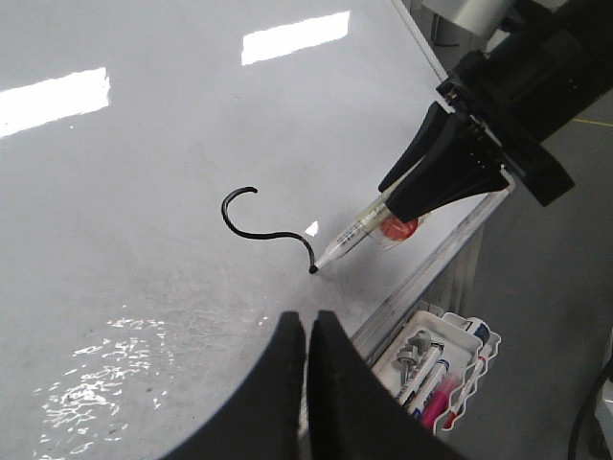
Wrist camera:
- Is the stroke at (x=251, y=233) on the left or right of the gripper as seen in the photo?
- left
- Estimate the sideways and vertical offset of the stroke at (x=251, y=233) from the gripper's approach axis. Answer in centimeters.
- left: 3.6 cm, down: 6.0 cm
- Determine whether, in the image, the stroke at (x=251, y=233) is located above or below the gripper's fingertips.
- above
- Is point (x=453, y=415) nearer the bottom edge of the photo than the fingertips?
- yes
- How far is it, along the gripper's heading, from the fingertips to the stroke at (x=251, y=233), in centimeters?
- about 21.1 cm
